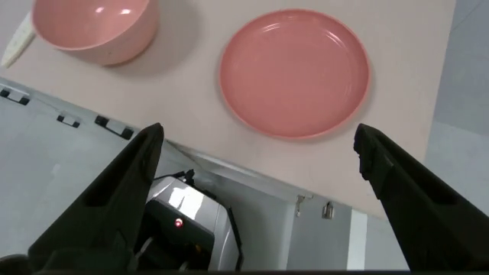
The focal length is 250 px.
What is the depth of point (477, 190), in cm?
89.7
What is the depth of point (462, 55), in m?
0.70
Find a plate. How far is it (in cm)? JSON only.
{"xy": [295, 72], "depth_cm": 30.9}
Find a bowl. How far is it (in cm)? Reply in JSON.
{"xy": [96, 27], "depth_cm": 35.8}
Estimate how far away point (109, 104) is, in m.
0.33
